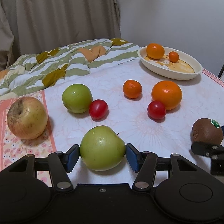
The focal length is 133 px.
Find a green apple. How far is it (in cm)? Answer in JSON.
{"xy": [102, 148], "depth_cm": 13.2}
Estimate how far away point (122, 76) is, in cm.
31.1
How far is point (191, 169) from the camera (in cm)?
7.3
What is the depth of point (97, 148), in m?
0.132
